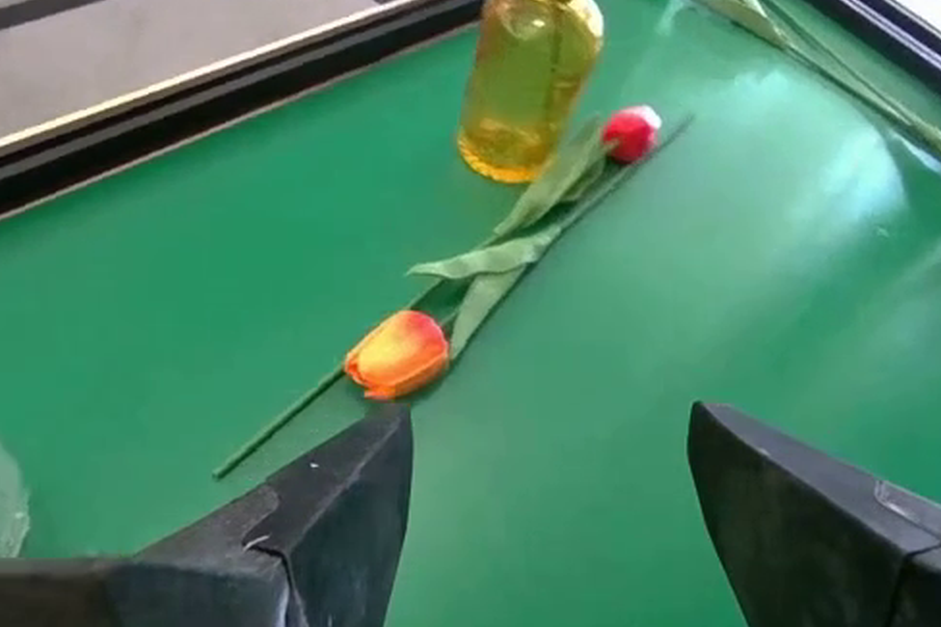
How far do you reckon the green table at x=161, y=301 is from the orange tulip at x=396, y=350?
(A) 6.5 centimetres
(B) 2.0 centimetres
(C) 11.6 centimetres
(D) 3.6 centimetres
C
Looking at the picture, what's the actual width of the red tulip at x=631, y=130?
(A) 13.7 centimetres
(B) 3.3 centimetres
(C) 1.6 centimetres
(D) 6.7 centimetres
B
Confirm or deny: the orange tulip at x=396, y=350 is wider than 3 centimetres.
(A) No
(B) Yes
B
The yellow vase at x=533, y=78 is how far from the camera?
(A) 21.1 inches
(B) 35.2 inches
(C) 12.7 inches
C
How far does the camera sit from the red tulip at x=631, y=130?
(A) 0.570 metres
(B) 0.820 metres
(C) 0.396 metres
C
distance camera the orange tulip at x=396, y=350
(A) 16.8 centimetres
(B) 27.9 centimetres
B
